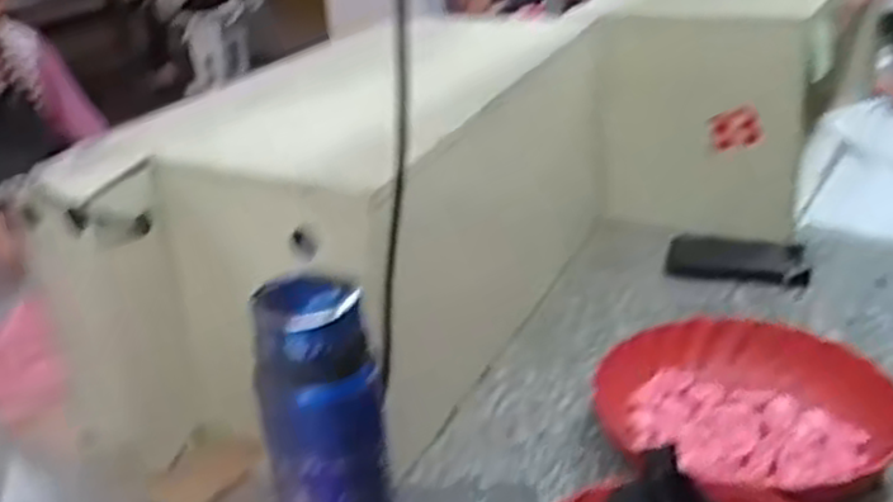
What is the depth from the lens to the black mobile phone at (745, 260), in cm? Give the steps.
Edges: (666, 255), (809, 267)
Real size across the line of sight: about 17.1 cm
Size in the image = sqrt((809 - 666)^2 + (267 - 255)^2) = 144 px
Focal length: about 890 px
Distance = focal length * real size / size in the image = 890 * 17.1 / 144 = 105.7 cm
